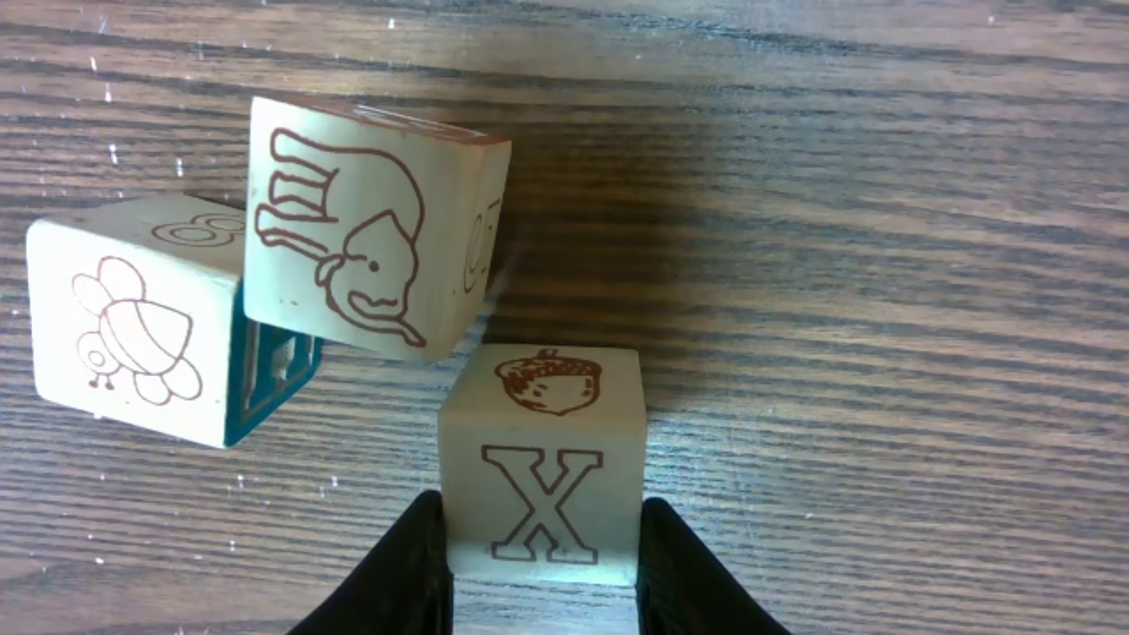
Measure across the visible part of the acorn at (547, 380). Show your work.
Actual size ≈ 1.8 cm
Edge pixels: (495, 372), (598, 389)
Size in the image = √((598 - 495)² + (389 - 372)²) = 104 px
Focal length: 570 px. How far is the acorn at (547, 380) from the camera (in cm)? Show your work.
Distance from the camera = focal length · actual size / size in the image = 570 · 1.8 / 104 = 9.9 cm
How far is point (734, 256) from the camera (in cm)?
10.1
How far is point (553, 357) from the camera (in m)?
0.104
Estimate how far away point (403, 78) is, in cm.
9.7
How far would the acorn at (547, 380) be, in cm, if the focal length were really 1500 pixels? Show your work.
Distance from the camera = focal length · actual size / size in the image = 1500 · 1.8 / 104 = 26.0 cm
